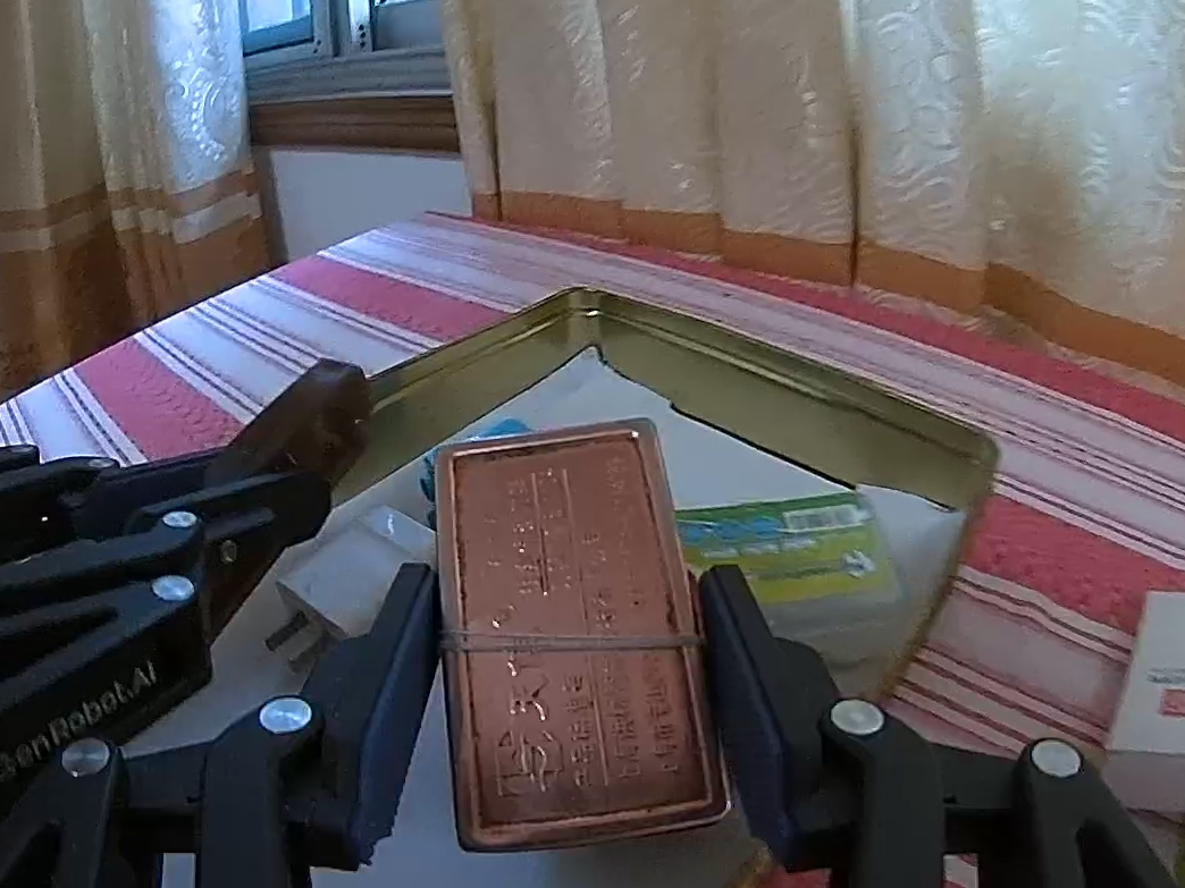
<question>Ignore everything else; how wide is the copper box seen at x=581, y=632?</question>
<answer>approximately 0.040 m</answer>
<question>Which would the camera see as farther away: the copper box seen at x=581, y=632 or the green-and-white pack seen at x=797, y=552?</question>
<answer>the green-and-white pack</answer>
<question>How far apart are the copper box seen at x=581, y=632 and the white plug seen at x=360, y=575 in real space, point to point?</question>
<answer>approximately 0.114 m</answer>
